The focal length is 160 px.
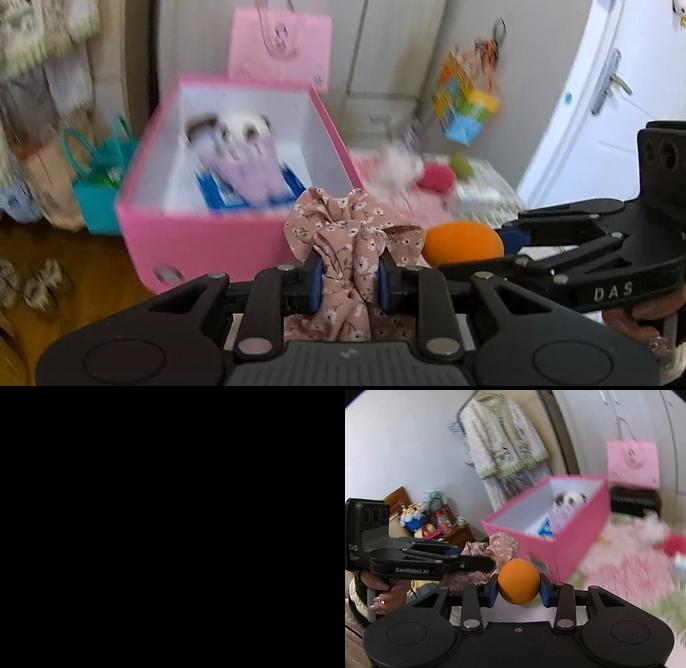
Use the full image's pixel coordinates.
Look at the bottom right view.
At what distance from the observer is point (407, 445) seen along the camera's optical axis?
781mm

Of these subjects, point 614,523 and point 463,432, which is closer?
point 614,523

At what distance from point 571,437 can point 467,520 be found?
3.259ft

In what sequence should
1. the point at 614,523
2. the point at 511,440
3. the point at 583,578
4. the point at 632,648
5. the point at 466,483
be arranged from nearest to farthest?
the point at 632,648 < the point at 583,578 < the point at 614,523 < the point at 511,440 < the point at 466,483

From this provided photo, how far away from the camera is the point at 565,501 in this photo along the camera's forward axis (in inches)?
13.49

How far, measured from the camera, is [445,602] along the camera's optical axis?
2.97 inches

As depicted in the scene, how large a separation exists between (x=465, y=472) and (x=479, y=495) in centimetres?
23.9

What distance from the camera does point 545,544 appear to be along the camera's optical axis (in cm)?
18.6

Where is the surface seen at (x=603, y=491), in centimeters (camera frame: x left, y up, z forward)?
(-16.6, 9.6, 26.5)

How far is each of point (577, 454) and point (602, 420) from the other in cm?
25.4

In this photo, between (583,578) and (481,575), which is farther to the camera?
(583,578)

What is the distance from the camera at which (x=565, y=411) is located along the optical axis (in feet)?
2.002

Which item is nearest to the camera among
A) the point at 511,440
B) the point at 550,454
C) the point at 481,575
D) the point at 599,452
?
the point at 481,575

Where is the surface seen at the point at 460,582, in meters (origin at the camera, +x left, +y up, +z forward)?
(0.060, -0.043, 0.157)

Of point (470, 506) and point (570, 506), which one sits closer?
point (570, 506)

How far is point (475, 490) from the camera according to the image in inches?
48.78

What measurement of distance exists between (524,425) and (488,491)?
45.9 cm

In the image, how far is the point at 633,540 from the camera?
233 millimetres

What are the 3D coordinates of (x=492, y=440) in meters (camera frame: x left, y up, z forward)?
(0.135, 0.544, 0.723)

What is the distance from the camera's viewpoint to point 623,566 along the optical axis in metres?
0.208

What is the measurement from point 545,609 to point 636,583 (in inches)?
5.51

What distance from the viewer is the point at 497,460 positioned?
76.9cm

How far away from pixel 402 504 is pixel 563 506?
1.077 metres
